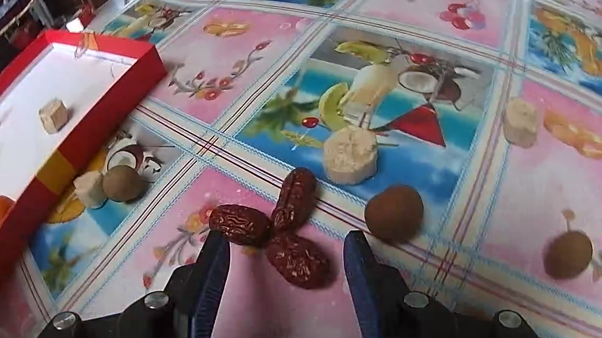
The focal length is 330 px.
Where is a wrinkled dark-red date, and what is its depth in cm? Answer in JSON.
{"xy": [241, 224], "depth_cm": 14.0}
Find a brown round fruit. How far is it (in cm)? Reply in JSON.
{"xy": [394, 212], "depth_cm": 12.2}
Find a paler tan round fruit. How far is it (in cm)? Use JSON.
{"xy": [124, 183], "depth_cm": 16.7}
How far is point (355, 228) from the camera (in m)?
0.14
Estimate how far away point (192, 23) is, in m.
0.30
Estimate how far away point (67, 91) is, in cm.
26.9
